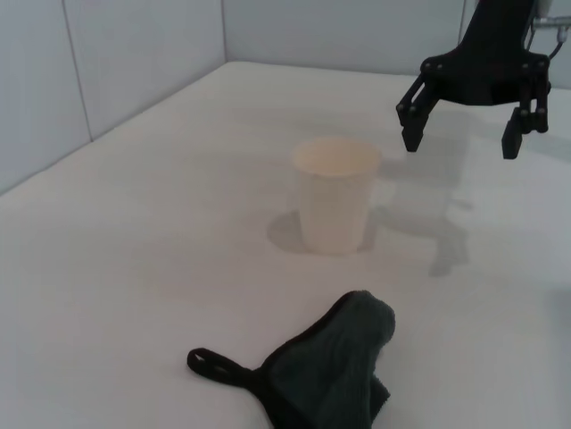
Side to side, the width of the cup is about 5.9 cm.
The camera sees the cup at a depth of 41.3 cm.
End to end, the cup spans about 9.7 cm.
